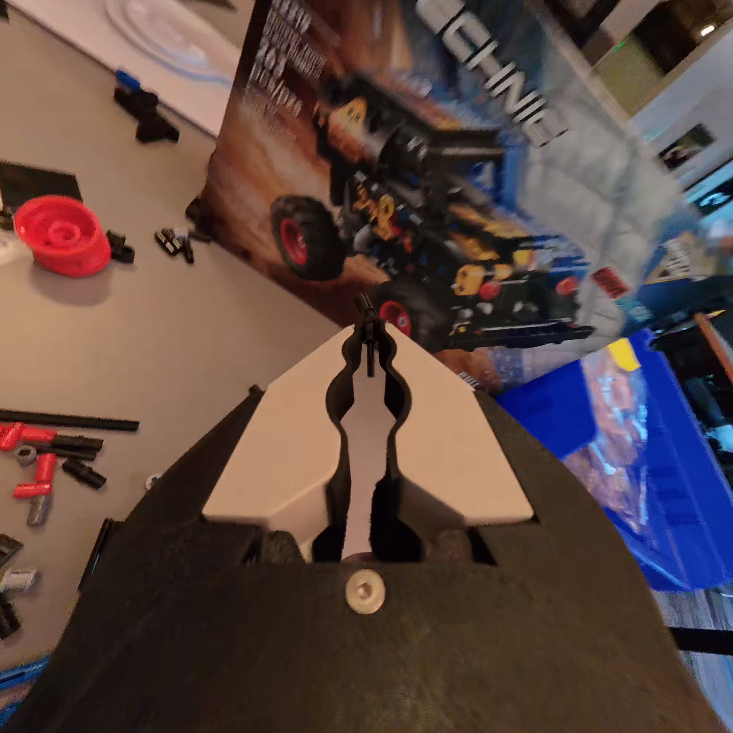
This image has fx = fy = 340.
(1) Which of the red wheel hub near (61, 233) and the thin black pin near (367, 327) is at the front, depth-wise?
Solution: The thin black pin.
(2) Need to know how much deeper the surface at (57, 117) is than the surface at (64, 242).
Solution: Approx. 4.5 cm.
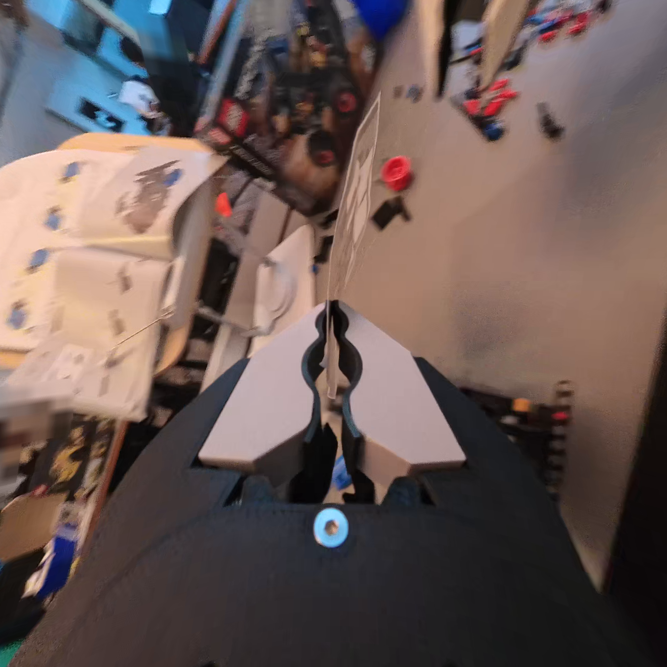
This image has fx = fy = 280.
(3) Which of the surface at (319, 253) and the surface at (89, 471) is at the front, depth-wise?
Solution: The surface at (319, 253).
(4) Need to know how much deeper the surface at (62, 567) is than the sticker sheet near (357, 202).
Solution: Approx. 115.5 cm.
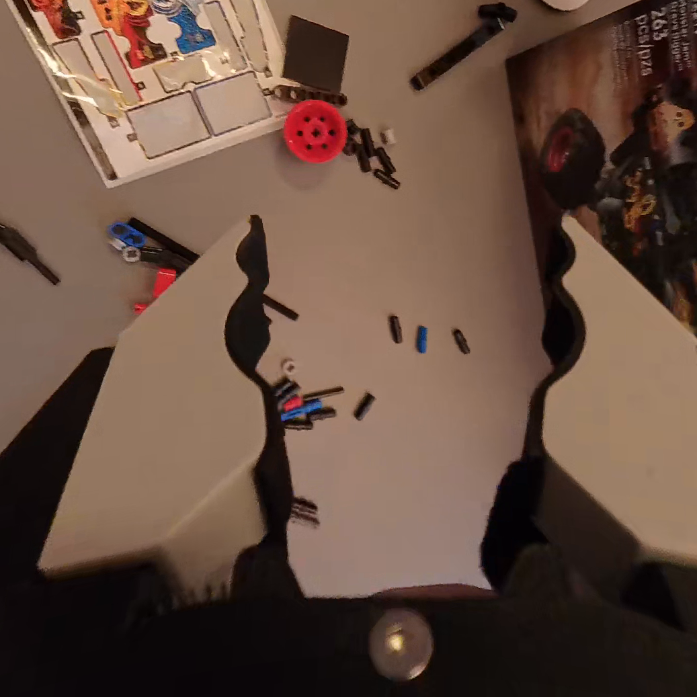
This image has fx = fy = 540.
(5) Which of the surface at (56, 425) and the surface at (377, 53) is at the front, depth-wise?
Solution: The surface at (56, 425).
